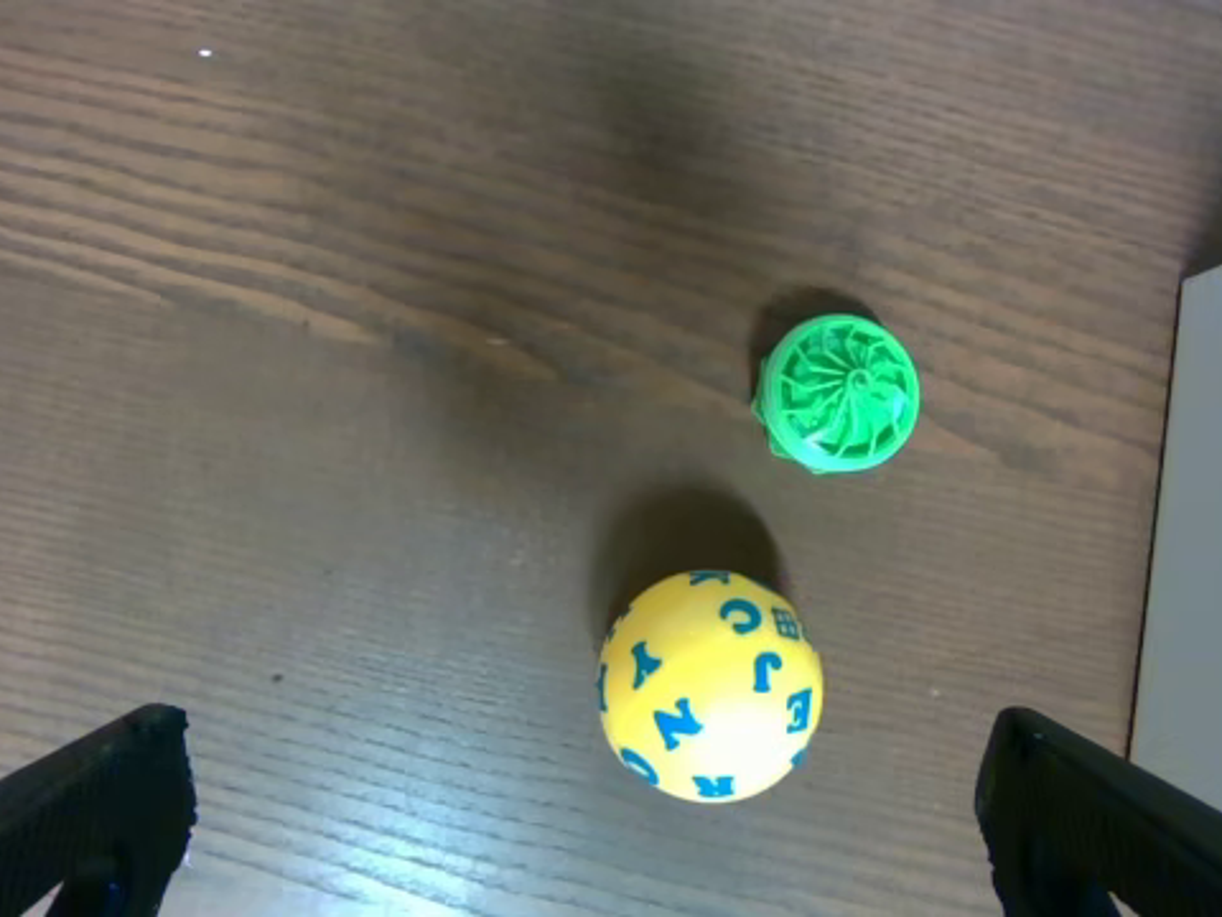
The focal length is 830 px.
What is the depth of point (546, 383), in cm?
28.9
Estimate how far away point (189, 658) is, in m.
0.27
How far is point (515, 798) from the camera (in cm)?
27.2
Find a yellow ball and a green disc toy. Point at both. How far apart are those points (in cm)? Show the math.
Yellow ball: pixel (711, 666), depth: about 21.9 cm
Green disc toy: pixel (836, 398), depth: about 26.5 cm
Offset across the image: about 8.8 cm
Depth offset = 26.5 - 21.9 = 4.6 cm
Total distance = sqrt(offset across the image^2 + depth offset^2) = sqrt(8.8^2 + 4.6^2) = 9.9 cm
